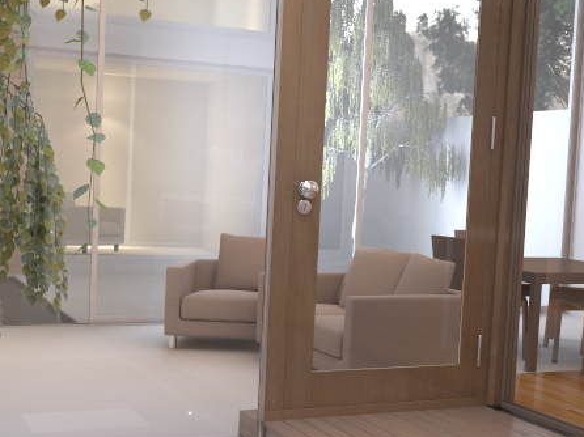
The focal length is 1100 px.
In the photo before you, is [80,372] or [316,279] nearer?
[80,372]

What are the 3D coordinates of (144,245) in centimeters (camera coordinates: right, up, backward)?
(-55, -11, -444)

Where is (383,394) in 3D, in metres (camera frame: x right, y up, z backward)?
(0.42, -0.78, -4.82)

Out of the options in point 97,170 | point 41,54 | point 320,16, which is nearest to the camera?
point 97,170

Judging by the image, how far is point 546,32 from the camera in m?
4.77

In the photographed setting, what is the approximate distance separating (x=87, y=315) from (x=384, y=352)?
1274 mm

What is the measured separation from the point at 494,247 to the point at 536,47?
918mm

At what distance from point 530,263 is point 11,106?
292cm

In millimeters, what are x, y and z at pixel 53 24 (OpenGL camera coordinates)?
(-864, 706, -4287)

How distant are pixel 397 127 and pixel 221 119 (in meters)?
0.77

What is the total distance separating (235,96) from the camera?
453 centimetres

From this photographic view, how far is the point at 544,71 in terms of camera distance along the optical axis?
15.7 feet

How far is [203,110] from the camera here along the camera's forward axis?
4.49 m

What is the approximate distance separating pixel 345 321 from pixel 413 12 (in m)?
1.36

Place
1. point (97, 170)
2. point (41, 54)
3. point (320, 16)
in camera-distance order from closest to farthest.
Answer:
point (97, 170) < point (41, 54) < point (320, 16)

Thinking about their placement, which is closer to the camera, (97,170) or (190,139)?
(97,170)

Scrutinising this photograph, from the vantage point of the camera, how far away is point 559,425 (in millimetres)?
4524

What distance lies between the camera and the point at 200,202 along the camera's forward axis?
4506 millimetres

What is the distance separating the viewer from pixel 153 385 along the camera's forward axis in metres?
4.48

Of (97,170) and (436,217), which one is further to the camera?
(436,217)

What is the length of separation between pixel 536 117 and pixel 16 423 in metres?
2.46

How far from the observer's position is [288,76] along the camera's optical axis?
15.1ft

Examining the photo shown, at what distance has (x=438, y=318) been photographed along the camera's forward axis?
490 centimetres
